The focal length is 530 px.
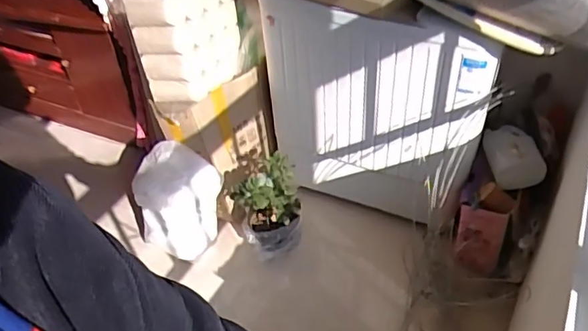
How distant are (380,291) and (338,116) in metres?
0.728

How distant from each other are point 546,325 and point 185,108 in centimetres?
117.5

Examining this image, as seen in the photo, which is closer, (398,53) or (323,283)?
(398,53)

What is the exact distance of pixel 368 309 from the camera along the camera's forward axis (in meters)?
2.002

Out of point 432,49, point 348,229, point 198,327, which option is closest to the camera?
point 198,327

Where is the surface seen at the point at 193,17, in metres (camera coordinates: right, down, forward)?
(-0.269, -0.398, 1.447)

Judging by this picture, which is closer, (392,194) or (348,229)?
(392,194)

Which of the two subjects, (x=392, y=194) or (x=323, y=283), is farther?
(x=323, y=283)

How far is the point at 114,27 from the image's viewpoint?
1702 mm

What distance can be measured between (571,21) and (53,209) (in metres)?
1.193

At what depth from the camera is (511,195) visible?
5.163 feet

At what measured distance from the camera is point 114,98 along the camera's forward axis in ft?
6.553

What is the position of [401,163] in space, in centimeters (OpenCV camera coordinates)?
(34.1, -0.5, 166.2)

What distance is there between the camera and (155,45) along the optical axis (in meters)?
1.444

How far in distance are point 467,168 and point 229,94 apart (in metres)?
0.799

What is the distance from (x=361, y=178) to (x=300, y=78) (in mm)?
409

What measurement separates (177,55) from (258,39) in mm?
281

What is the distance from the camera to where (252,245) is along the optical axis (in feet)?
5.798

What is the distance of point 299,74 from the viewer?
5.363 ft

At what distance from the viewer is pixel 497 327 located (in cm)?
146.0

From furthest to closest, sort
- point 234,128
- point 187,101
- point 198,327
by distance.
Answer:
point 234,128 → point 187,101 → point 198,327

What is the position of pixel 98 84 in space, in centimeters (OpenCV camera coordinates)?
(-71.1, -29.5, 199.1)

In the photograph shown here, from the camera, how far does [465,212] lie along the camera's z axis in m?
1.574
